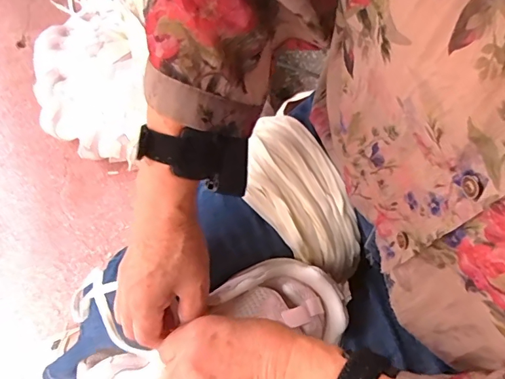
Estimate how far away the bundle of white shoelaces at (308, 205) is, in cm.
43.7
